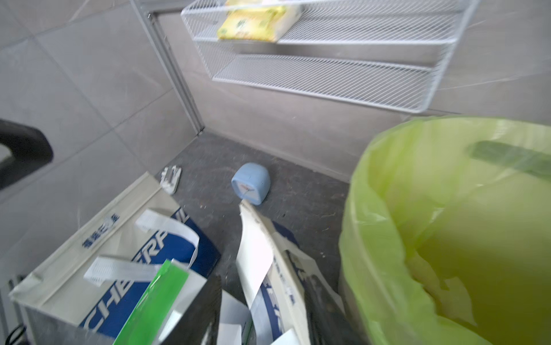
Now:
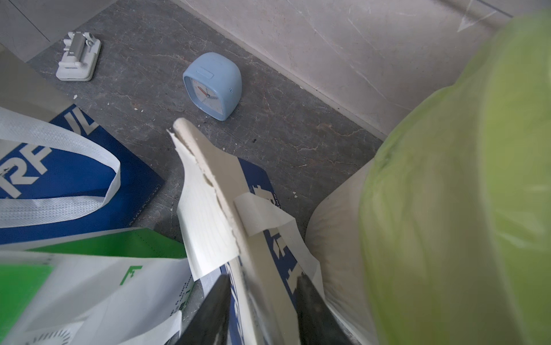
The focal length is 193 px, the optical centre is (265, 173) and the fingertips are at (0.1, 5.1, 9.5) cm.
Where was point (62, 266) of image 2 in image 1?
[190, 275]
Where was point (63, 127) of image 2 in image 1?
[174, 219]
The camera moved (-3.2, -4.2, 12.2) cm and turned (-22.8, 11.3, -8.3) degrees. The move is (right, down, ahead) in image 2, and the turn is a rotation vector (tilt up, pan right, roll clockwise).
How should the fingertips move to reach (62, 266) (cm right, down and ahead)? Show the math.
In image 1: (190, 275)
Lens distortion: small
With the camera's turn undone = (190, 275) rotated by (22.8, -11.3, 8.3) degrees = (144, 182)
Shift in y = 182 − 266 = -84 px
Pixels from centre = 182 − 173 = 9 px
Depth = (focal length × move down − pixels from centre × move ahead) / shift = (193 × (-4.2) − 9 × 12.2) / (-84) = (-810.6 − 109.8) / (-84) = -920.4 / (-84) = 11.0 cm
Right of the camera ≈ -11.6 cm
Down from the camera ≈ 5.0 cm
Offset = (right, down, depth) − fingertips = (-11.6, 5.0, 11.0) − (0.1, 5.1, 9.5) = (-11.7, -0.1, 1.5) cm
Would closing now pinch that exact spot? no
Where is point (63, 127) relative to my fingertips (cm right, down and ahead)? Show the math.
In image 1: (174, 219)
Lens distortion: small
With the camera's turn undone = (174, 219) rotated by (22.8, -11.3, 8.3) degrees = (121, 123)
Shift in x = 121 − 63 = 58 px
Pixels from centre = 121 − 265 = -144 px
Depth = (focal length × move right − pixels from centre × move ahead) / shift = (193 × (-3.2) − (-144) × 12.2) / 58 = (-617.6 − (-1756.8)) / 58 = 1139.2 / 58 = 19.6 cm
Right of the camera ≈ -20.6 cm
Down from the camera ≈ -4.4 cm
Offset = (right, down, depth) − fingertips = (-20.6, -4.4, 19.6) − (0.1, 5.1, 9.5) = (-20.7, -9.5, 10.1) cm
Would closing now pinch that exact spot? no
